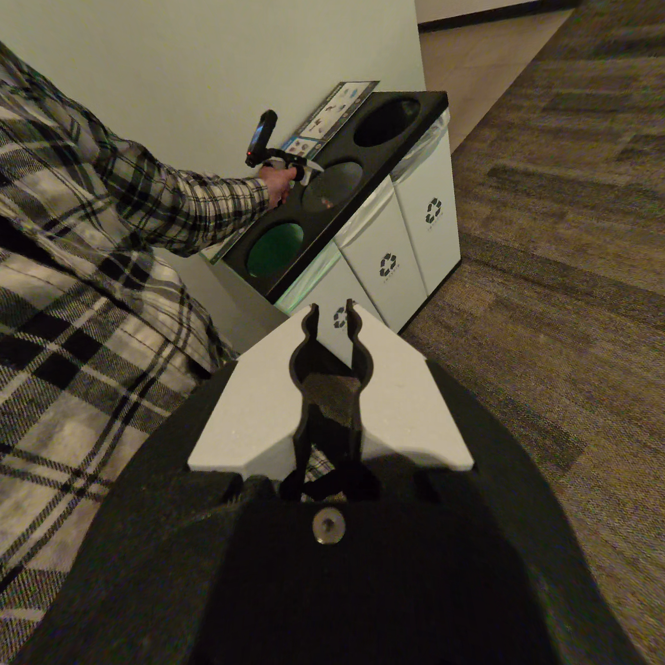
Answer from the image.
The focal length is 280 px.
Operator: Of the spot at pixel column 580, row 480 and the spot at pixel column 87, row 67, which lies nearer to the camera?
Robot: the spot at pixel column 87, row 67
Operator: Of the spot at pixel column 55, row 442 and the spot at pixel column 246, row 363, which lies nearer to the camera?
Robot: the spot at pixel column 246, row 363
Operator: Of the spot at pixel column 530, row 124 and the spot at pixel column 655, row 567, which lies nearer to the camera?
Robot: the spot at pixel column 655, row 567
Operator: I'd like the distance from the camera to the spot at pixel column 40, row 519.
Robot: approx. 5.9 inches
